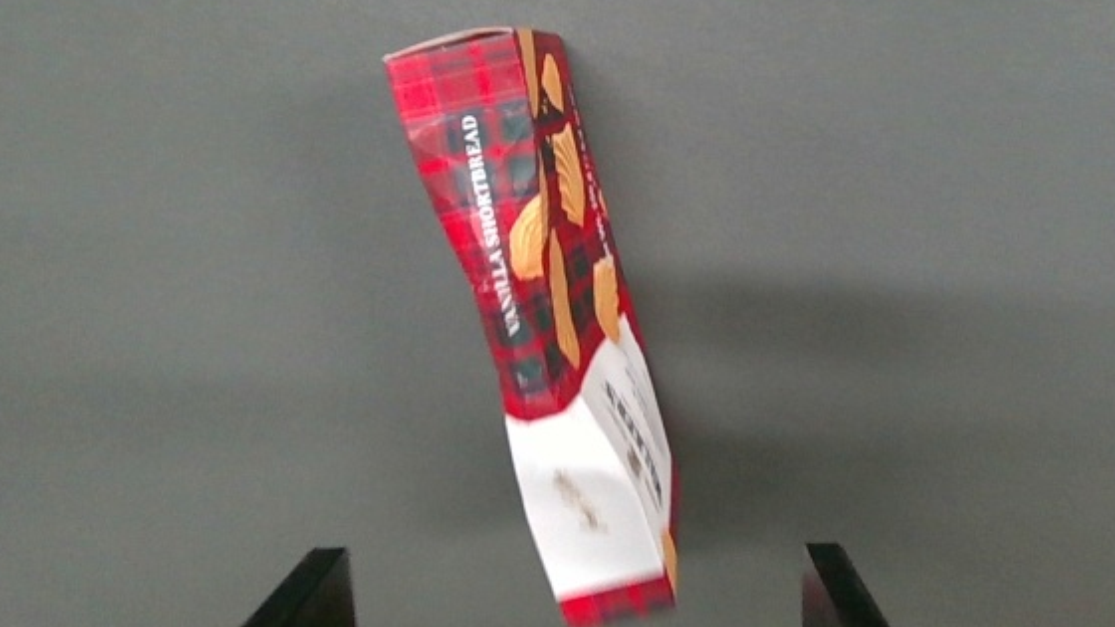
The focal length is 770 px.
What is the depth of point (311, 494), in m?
0.376
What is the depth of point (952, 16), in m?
0.315
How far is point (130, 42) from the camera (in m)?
0.320
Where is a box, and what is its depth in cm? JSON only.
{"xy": [554, 323], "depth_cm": 26.2}
